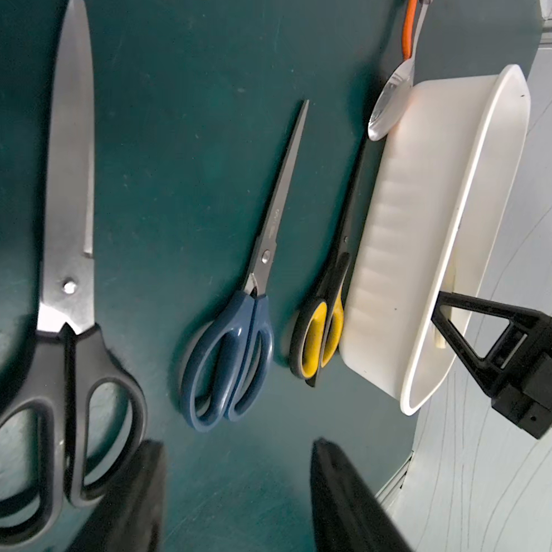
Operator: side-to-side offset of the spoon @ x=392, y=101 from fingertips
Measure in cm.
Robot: 10.1 centimetres to the right.
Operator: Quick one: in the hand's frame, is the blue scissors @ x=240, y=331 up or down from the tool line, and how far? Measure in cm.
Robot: 3.2 centimetres down.
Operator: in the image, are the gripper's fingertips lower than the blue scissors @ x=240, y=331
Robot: Yes.
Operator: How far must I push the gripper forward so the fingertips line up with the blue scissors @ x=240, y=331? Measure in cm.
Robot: 9.2 centimetres.
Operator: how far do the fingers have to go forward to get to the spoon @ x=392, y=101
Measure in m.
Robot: 0.201 metres.
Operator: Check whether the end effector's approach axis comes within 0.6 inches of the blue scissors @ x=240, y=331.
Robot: No.
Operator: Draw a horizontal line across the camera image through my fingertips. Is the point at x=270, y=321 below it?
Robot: No.
